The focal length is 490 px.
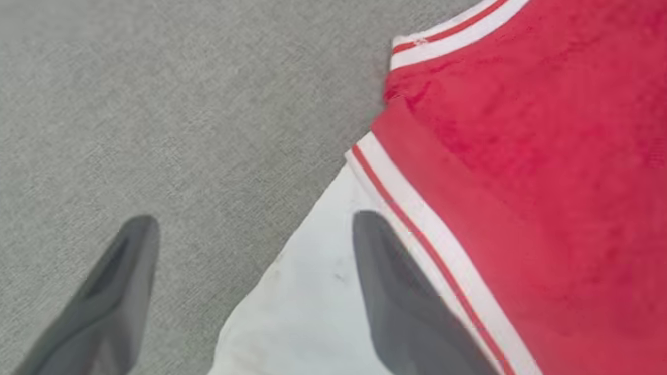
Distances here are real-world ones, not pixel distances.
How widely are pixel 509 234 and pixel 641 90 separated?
0.295 ft

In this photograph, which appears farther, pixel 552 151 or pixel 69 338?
pixel 552 151

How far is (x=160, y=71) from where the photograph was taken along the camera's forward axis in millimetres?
262

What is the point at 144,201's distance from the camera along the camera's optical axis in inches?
9.48

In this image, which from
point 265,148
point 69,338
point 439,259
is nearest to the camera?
point 69,338

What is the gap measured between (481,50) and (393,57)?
0.043 metres

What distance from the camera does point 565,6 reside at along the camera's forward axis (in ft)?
0.837

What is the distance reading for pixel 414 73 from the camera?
9.82 inches

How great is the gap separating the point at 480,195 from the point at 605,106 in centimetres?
7.1

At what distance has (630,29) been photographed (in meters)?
0.242

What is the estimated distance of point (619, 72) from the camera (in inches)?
9.36

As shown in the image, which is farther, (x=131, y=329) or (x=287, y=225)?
(x=287, y=225)

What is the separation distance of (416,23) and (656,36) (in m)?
0.109

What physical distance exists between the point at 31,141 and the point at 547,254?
0.265 m

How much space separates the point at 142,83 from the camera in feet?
0.854

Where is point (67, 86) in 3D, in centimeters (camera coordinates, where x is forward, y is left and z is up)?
(26.3, 15.1, 5.8)

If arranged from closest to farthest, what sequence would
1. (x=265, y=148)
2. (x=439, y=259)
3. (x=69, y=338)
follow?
1. (x=69, y=338)
2. (x=439, y=259)
3. (x=265, y=148)

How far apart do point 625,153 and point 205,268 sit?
195 mm

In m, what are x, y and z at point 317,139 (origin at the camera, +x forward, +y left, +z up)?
(0.249, 0.008, 0.025)

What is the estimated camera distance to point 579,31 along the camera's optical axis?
0.817ft

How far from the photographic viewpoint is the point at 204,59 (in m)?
0.263

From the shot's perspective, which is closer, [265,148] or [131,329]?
[131,329]

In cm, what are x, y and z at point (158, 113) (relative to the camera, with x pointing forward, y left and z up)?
(25.5, 9.4, 4.0)
